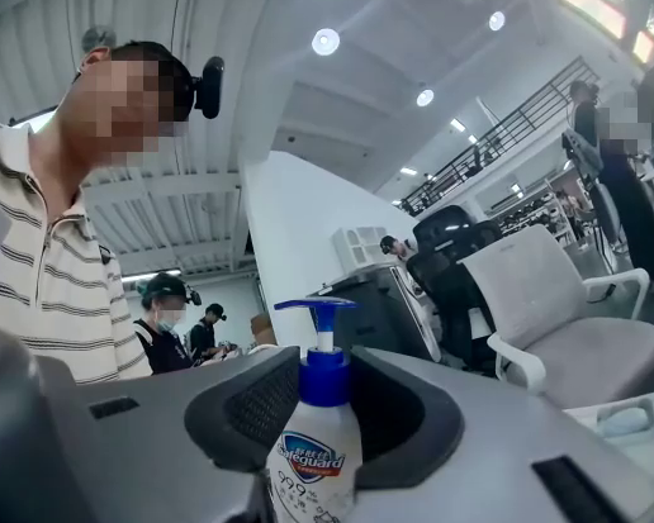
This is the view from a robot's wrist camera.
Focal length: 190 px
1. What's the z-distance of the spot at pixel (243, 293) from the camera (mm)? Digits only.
3880
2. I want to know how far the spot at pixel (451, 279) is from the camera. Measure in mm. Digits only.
872
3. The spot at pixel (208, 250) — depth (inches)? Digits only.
120.6
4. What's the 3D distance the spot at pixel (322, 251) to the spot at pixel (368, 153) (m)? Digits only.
4.994
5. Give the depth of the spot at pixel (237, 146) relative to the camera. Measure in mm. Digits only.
1634
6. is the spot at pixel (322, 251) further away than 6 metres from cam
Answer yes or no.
no
